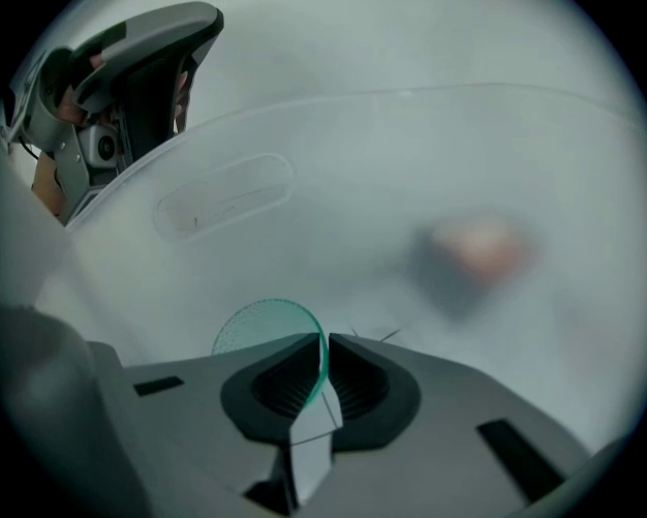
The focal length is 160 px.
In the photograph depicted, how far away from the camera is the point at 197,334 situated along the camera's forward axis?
0.247 m

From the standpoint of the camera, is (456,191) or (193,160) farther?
(456,191)

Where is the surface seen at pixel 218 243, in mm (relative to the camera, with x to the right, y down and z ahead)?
(-198, -28, 262)

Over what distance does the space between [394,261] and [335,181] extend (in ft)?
0.598

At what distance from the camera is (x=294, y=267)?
270 millimetres

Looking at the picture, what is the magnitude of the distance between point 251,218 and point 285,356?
10.14 inches

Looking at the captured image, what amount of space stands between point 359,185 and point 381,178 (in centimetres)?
4.9

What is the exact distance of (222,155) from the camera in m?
0.218

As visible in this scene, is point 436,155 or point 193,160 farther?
point 436,155

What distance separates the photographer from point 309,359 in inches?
3.38

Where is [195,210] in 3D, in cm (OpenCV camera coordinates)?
(-25.8, -9.7, 25.5)

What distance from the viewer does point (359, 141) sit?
0.823 ft

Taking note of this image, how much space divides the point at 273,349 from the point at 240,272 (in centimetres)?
22.7

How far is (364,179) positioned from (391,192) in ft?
0.187

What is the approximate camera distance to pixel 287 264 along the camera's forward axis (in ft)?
0.883

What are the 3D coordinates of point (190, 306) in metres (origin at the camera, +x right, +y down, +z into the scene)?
(-0.265, 0.096, 0.250)

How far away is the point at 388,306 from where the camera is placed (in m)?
0.275

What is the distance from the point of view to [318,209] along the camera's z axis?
0.270 metres

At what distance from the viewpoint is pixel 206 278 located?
258mm

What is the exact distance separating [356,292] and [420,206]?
0.209 meters
